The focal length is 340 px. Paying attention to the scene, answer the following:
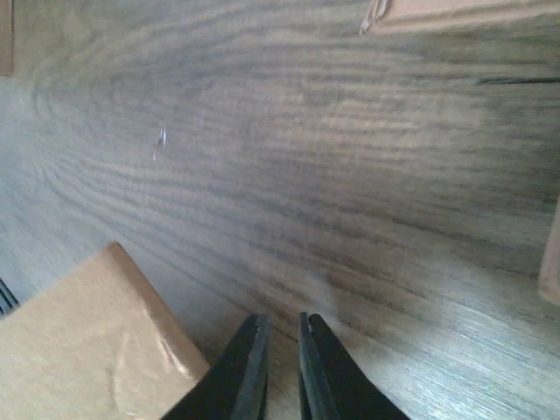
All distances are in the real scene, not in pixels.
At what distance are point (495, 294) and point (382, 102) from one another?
0.265 ft

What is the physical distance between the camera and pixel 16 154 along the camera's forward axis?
461 mm

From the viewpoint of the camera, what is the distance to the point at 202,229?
0.211 metres

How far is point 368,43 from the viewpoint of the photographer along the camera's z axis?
139mm

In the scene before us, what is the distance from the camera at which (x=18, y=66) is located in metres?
0.443

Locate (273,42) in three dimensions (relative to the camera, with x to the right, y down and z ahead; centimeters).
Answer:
(-0.2, -8.4, 17.1)

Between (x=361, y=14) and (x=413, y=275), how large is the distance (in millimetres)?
108

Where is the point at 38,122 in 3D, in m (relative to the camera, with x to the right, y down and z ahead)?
(-0.286, -0.104, 0.402)

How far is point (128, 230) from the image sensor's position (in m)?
0.270

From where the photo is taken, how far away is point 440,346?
0.409 feet

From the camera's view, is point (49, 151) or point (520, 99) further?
point (49, 151)

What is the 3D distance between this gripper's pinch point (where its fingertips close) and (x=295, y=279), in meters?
0.072

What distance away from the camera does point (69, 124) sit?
341 millimetres

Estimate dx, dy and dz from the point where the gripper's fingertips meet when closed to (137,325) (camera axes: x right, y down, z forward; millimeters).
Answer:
(-54, 9, 32)

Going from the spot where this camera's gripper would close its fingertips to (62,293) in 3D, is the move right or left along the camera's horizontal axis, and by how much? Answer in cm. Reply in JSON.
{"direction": "left", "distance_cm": 8.6}

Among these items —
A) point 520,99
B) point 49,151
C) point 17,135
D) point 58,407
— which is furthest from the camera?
point 17,135

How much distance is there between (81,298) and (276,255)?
8.7 centimetres

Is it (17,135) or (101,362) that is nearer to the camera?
(101,362)

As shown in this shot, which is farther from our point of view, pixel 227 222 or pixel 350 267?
pixel 227 222

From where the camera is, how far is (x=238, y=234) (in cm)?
19.1

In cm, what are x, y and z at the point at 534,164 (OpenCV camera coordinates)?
(8.0, -1.4, 10.6)

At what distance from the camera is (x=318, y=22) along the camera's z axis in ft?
0.504

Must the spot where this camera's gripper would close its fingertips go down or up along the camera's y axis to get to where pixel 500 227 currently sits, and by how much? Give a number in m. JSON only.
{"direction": "up", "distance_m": 0.029}

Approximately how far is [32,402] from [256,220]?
0.389ft

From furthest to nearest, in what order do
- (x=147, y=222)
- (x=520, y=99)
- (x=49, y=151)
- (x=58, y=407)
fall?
(x=49, y=151), (x=147, y=222), (x=58, y=407), (x=520, y=99)

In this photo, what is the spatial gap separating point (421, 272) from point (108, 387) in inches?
4.88

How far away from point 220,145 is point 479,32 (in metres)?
0.134
